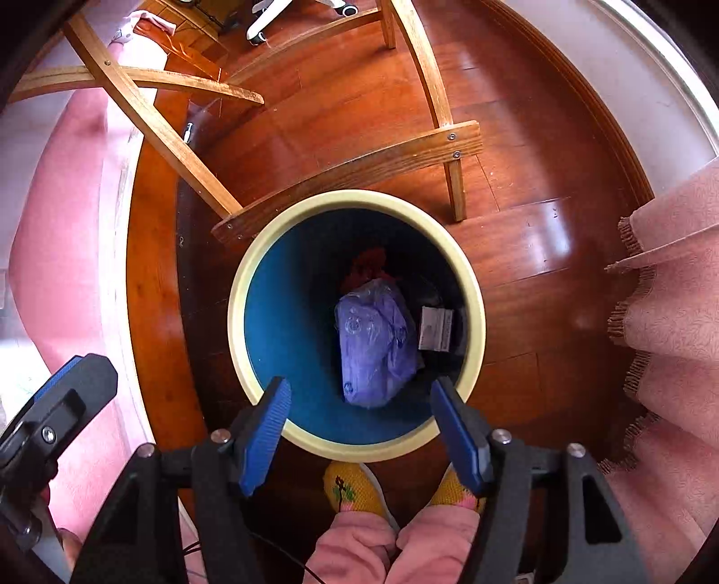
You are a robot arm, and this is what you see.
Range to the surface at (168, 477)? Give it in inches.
2.2 in

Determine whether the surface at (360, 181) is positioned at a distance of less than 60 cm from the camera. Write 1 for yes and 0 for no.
1

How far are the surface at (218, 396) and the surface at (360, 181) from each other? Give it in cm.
58.5 cm

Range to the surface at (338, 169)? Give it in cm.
31.3 cm

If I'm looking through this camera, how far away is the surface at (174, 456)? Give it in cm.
6.4 cm

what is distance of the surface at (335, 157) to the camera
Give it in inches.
19.6 in

